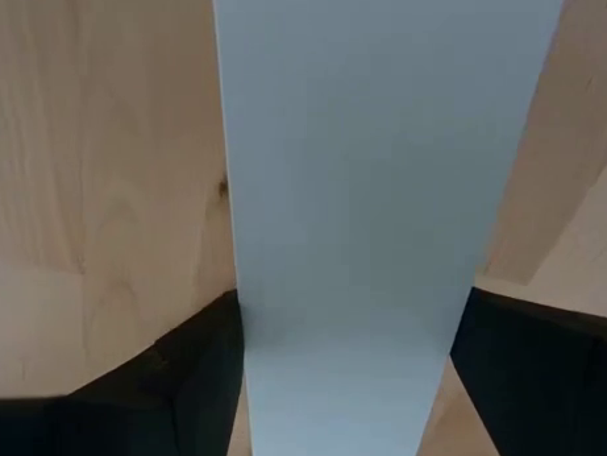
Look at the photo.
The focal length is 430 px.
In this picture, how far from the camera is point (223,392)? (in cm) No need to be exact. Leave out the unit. 8
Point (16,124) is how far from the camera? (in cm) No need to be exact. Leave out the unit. 13
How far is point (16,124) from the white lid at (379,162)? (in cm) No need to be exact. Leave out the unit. 12
